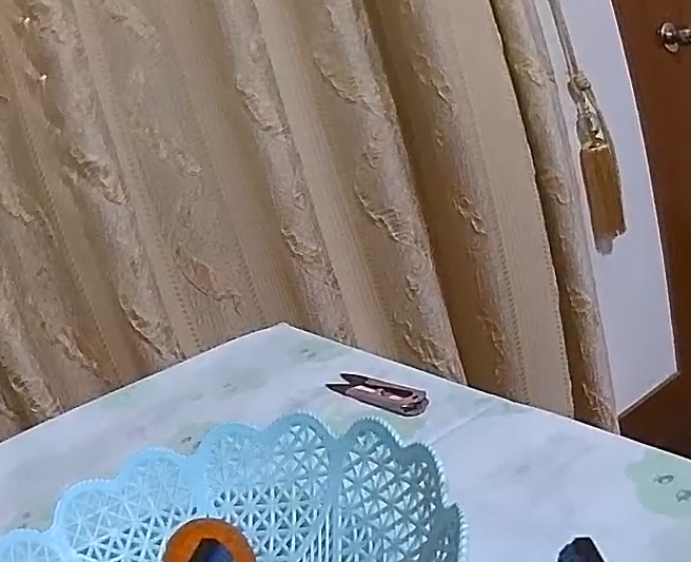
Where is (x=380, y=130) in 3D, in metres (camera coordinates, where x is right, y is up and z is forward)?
(0.045, 0.203, 0.853)

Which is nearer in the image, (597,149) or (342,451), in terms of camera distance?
(342,451)

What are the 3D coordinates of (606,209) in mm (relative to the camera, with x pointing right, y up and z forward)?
(508, 154, 1203)

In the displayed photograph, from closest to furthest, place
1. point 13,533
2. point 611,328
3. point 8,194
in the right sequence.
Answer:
point 13,533 < point 8,194 < point 611,328

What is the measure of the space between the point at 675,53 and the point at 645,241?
1.605 feet

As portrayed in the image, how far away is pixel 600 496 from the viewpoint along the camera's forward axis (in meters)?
0.24

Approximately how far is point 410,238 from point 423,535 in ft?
2.30

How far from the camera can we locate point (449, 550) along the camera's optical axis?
0.18m

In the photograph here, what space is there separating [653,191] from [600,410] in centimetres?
58.6

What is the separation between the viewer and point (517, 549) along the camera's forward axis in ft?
0.76

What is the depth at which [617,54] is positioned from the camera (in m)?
1.24

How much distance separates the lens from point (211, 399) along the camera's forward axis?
1.624 feet

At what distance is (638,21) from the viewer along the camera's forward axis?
4.194ft

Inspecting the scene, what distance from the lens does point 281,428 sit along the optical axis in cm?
28.3

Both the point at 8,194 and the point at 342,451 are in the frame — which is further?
the point at 8,194

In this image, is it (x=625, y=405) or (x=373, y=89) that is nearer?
(x=373, y=89)

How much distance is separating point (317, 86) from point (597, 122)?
0.62 m

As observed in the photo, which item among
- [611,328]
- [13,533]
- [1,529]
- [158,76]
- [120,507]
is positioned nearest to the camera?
[13,533]

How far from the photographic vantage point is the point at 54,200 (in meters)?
0.73

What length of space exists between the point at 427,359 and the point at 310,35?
18.99 inches

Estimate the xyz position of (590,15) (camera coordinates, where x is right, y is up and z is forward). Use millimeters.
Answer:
(488, 568, 1198)

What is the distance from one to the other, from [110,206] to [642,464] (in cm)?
60.6

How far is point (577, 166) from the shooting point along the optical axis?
115.6 centimetres
